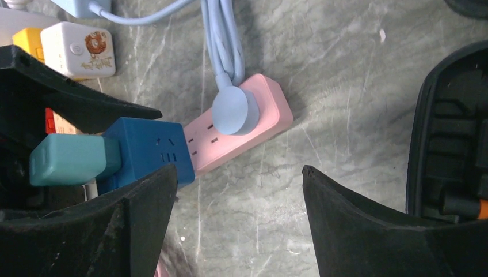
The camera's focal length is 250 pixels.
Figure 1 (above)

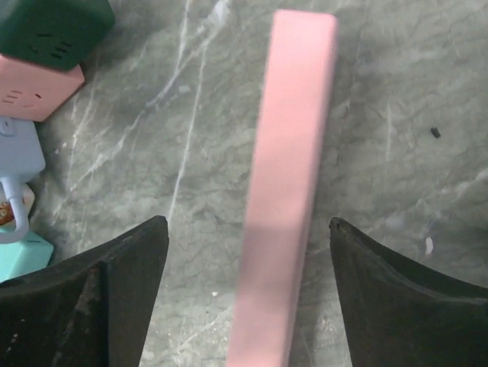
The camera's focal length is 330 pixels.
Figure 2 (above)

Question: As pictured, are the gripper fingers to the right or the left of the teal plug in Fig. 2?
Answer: right

